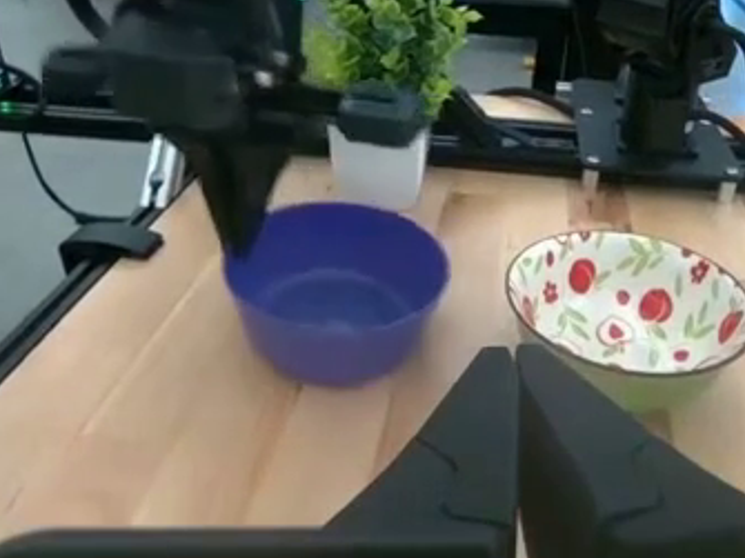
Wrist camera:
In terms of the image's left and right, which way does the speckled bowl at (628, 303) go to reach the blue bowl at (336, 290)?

left

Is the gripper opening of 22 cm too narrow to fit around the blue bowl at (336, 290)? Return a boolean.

false

